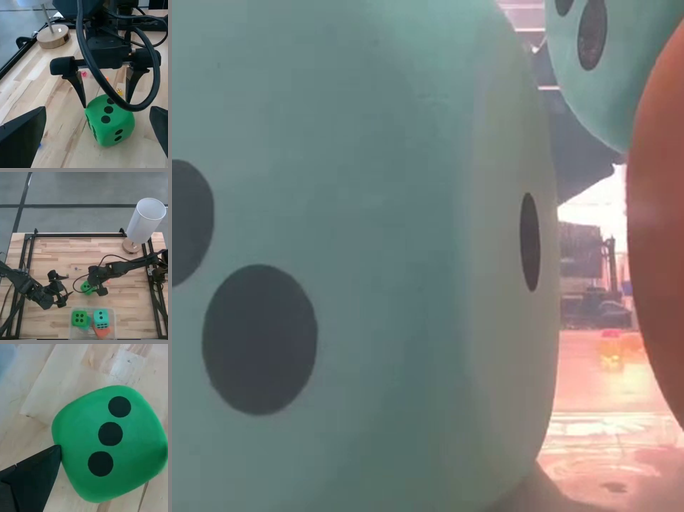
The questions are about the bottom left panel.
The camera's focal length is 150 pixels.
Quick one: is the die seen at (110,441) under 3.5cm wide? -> no
